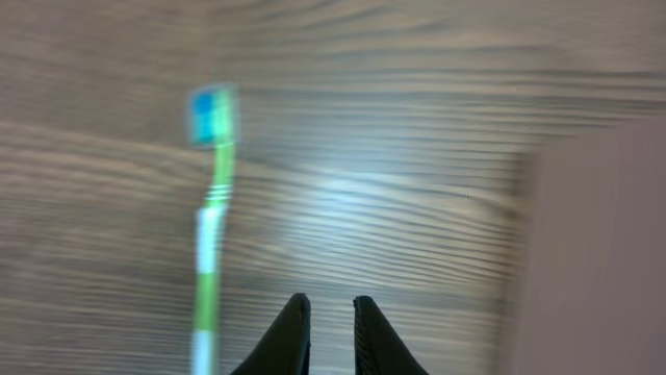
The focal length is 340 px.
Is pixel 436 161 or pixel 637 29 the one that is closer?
pixel 436 161

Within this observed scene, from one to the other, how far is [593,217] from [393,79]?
0.150 metres

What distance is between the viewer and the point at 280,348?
0.210ft

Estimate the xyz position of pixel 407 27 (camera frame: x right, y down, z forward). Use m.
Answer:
(0.051, -0.112, 0.235)

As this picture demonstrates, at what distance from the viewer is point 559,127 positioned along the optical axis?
0.251 m

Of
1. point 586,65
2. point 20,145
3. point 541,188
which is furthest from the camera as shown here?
point 586,65

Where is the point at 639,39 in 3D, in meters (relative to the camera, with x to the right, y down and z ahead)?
(0.247, -0.121, 0.272)

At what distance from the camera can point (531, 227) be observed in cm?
23.1

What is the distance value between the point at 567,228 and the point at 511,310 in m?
0.067

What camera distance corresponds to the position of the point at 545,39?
0.838 ft

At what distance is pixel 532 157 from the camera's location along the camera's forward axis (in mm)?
243

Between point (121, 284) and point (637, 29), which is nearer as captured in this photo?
point (121, 284)

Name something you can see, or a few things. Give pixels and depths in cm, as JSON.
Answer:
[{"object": "toothbrush", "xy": [211, 240], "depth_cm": 20.0}]

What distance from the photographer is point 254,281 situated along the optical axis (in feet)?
0.663

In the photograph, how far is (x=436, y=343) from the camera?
8.63 inches

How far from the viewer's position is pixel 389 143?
22.5 cm

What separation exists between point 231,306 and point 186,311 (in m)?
0.025

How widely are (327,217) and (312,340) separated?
0.075 meters
